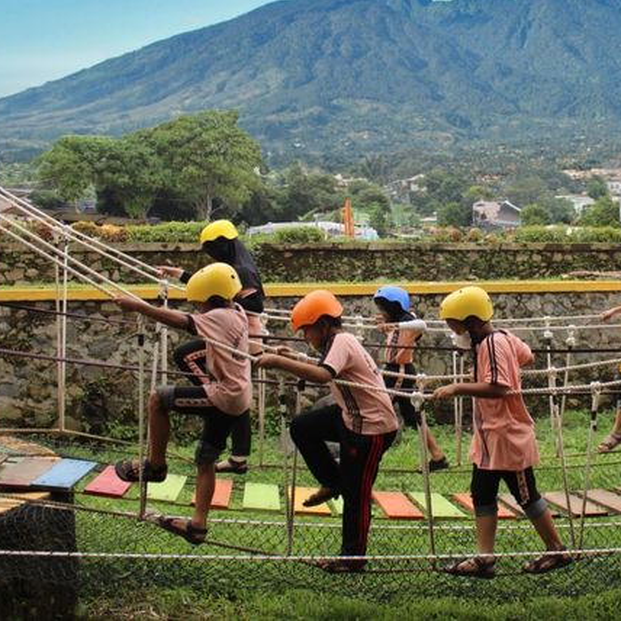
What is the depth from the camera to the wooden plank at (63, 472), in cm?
527.7
